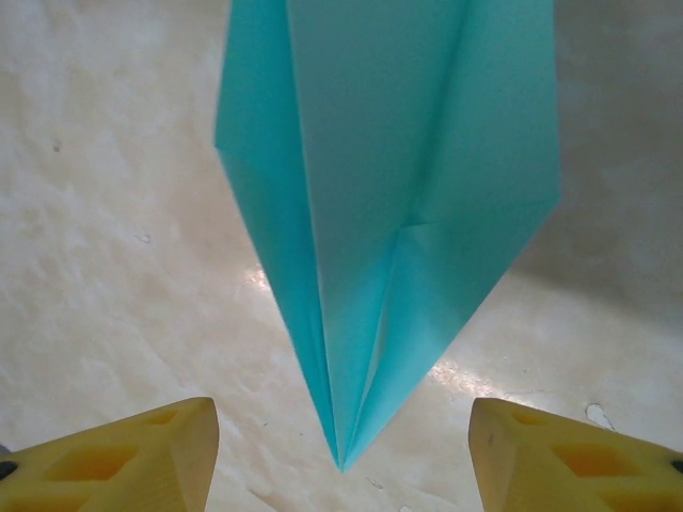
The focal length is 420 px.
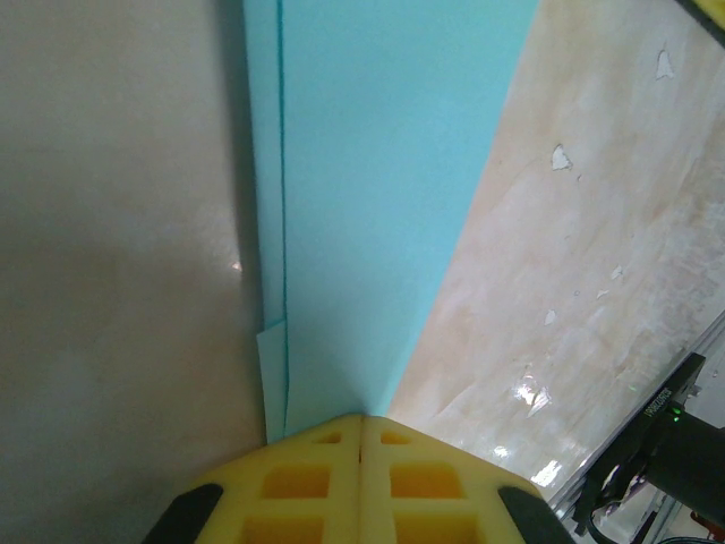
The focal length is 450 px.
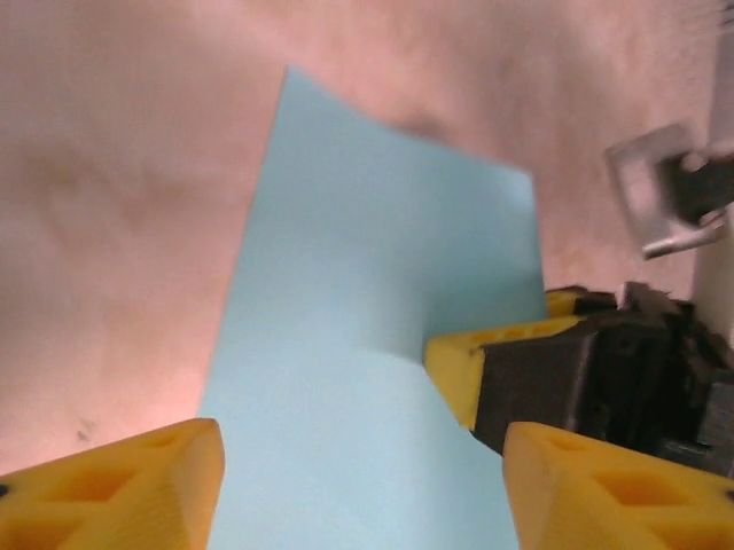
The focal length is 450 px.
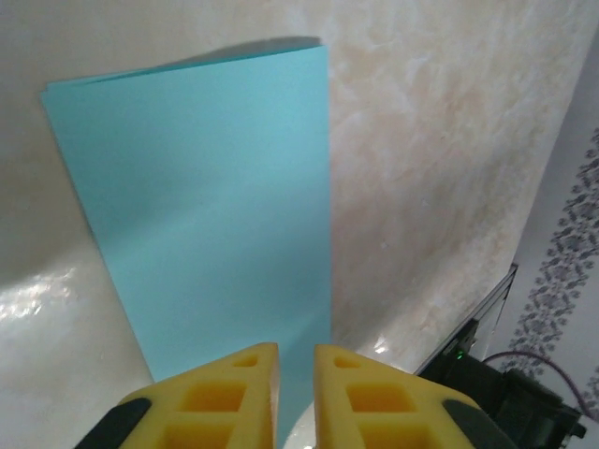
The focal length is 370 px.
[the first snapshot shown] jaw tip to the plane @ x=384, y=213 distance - 5 cm
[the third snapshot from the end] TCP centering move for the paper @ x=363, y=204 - right 0 cm, then up 5 cm
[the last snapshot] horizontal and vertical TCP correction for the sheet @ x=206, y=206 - left 3 cm, then up 2 cm
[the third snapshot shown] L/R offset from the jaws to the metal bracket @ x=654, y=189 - right 9 cm
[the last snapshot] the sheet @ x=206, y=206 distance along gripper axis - 5 cm
